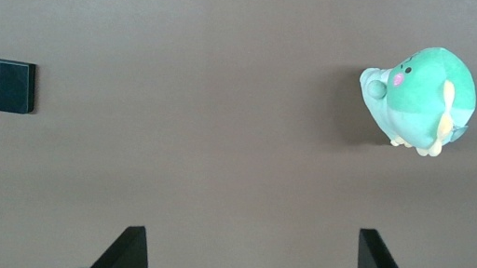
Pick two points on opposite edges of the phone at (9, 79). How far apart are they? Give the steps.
True size ≈ 8.4 cm
Endpoints: (8, 111), (10, 60)
Size in pixels = √((10 − 8)² + (111 − 60)²) = 51 px
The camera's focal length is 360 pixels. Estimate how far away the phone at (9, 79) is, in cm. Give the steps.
Depth = focal length × true size / size in pixels = 360 × 8.4 / 51 = 59.3 cm
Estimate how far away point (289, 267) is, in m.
0.645
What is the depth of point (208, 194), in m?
0.623
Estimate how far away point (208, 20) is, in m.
0.575
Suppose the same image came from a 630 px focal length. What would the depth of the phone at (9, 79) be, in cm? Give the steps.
Depth = focal length × true size / size in pixels = 630 × 8.4 / 51 = 103.8 cm
